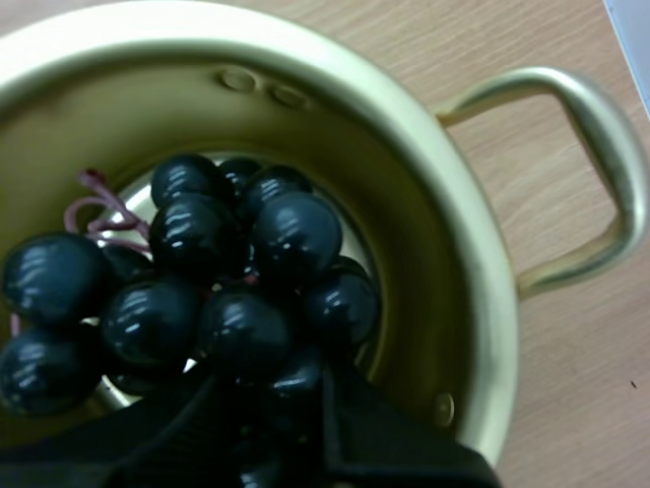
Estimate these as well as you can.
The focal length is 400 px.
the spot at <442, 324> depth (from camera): 5 inches
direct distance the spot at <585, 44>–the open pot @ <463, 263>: 6 inches
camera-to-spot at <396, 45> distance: 7 inches
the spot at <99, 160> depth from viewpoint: 5 inches
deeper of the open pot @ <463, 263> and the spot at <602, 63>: The spot at <602, 63>
